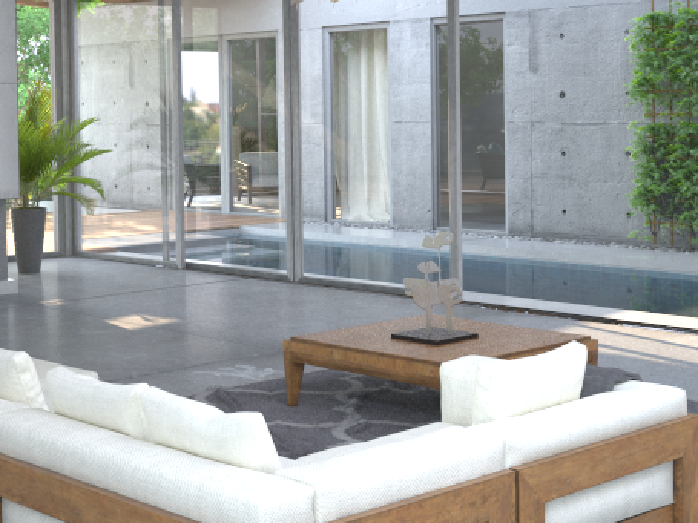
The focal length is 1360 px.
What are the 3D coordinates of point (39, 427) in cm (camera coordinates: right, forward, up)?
(-94, 414, -50)

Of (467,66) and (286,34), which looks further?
(467,66)

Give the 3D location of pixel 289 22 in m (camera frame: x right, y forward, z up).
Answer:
(-0.50, 11.33, 2.01)

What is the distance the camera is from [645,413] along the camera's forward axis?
14.7ft

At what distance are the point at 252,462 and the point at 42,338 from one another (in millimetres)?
5472

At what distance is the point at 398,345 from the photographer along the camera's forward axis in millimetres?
6437

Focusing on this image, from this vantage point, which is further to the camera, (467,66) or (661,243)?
(467,66)

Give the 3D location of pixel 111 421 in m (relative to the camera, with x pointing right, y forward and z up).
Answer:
(-0.71, 4.10, -0.47)

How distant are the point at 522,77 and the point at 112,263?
4939 millimetres

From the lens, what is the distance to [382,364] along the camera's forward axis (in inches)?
245

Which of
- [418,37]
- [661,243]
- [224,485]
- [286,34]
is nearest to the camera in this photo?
[224,485]

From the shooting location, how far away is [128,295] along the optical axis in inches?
428

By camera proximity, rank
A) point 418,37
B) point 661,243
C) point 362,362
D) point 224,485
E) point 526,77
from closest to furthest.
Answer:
point 224,485
point 362,362
point 418,37
point 661,243
point 526,77

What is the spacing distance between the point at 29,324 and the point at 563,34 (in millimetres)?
7262

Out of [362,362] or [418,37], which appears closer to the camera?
[362,362]

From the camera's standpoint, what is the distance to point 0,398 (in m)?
4.59

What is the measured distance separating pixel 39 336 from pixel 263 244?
10.7ft

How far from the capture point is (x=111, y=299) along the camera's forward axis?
10.6 m

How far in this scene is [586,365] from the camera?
4.89 meters

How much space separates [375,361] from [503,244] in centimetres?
817

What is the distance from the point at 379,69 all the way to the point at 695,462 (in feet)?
21.1

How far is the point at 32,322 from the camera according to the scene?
9503 mm

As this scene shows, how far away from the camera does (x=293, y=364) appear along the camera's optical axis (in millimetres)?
6699
